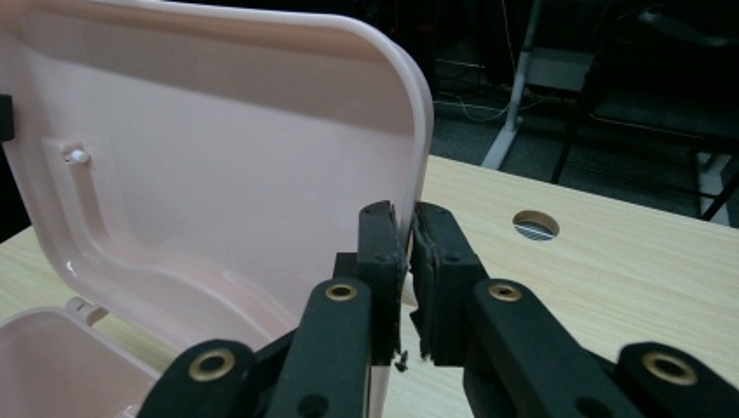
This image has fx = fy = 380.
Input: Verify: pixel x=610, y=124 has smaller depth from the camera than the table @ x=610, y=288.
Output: No
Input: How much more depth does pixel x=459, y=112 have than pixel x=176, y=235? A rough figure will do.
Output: 171 cm
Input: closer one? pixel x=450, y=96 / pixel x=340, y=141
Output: Pixel x=340, y=141
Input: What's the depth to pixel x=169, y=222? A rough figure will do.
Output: 20 cm
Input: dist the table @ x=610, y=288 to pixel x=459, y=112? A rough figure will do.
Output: 166 cm
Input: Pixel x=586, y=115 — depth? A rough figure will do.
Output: 108 cm
